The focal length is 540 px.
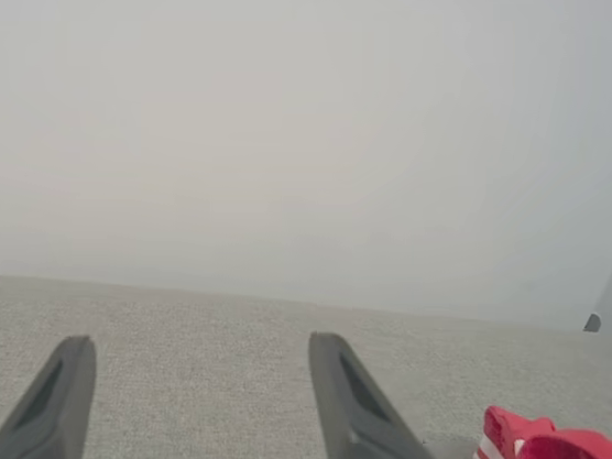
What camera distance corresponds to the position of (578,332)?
50.5 centimetres

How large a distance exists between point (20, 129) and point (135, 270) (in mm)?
223

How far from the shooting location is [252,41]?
59.3cm

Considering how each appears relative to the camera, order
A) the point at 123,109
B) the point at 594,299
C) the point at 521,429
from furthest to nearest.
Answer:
the point at 594,299, the point at 123,109, the point at 521,429

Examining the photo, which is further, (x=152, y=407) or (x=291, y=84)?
(x=291, y=84)

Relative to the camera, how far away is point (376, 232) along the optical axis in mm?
707

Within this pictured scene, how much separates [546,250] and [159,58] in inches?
21.09

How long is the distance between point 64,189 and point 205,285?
0.217 meters

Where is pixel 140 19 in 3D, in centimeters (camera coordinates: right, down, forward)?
(-17.6, -22.4, 56.6)

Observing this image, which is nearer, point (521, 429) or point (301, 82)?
point (521, 429)

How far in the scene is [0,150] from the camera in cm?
59.7

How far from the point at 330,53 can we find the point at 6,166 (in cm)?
40.0

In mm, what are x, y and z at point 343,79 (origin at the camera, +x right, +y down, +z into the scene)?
(39, -164, 625)

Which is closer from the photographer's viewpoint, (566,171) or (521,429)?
(521,429)

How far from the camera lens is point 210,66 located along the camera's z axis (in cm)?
59.7

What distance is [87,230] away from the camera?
2.133 ft

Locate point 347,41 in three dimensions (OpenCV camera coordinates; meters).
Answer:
(0.041, -0.201, 0.609)

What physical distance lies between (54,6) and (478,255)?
0.586 meters

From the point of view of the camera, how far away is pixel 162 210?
65.4 centimetres

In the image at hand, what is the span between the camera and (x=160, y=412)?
0.292 m

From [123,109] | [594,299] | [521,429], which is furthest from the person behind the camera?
[594,299]

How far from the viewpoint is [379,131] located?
2.152 feet

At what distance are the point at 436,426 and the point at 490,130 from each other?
435mm
